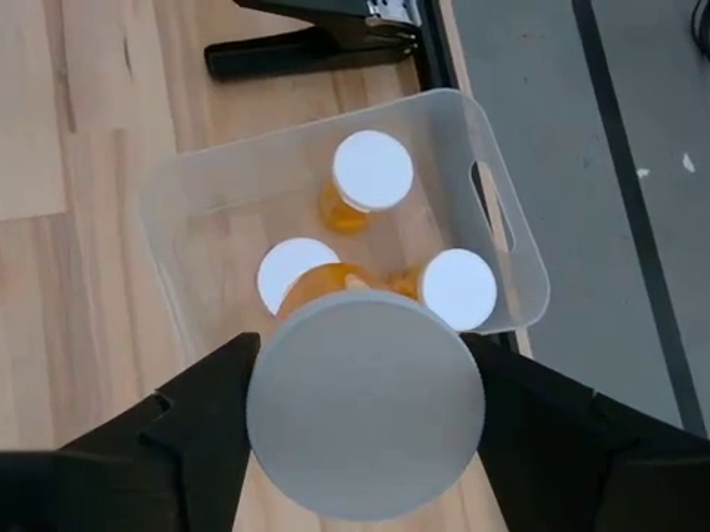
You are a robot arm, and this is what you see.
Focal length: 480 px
Point x=577, y=127 further away than point x=454, y=244?
(A) No
(B) Yes
-> B
Is point x=160, y=195 located more distant from the camera compared to point x=283, y=80?
(A) Yes
(B) No
-> B
Is it the case that point x=391, y=169 lies farther from the camera than point x=460, y=491?
(A) Yes
(B) No
-> B
